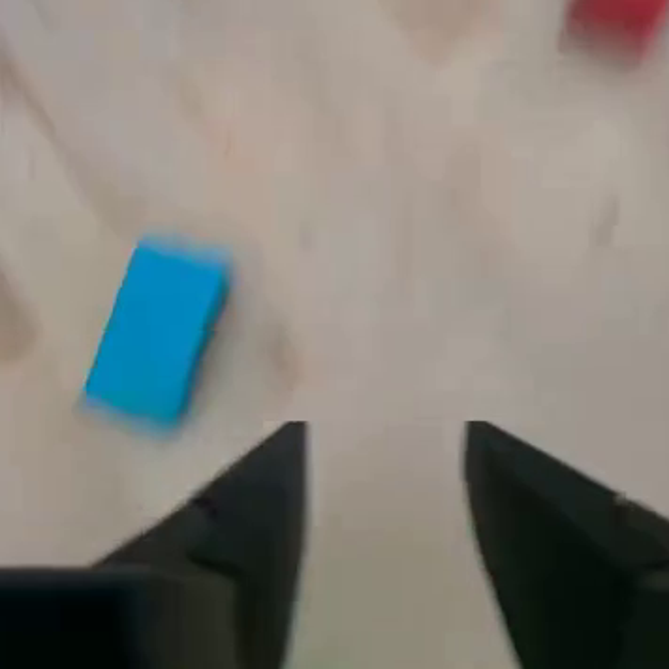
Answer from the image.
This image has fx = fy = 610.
the light blue block len:
2.6 inches
the light blue block physical width:
1.4 inches
